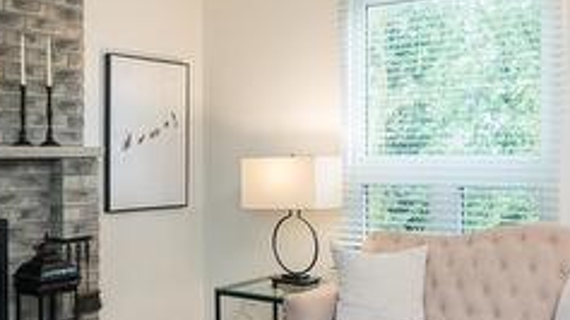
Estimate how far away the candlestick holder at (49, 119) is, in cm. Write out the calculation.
Endpoints: (50, 83), (50, 147)
Real span ≈ 33.2 cm
Apparent span = 147 - 83 = 64 px
Focal length ≈ 730 px
Distance from the camera = focal length * real span / apparent span = 730 * 33.2 / 64 = 378.7 cm
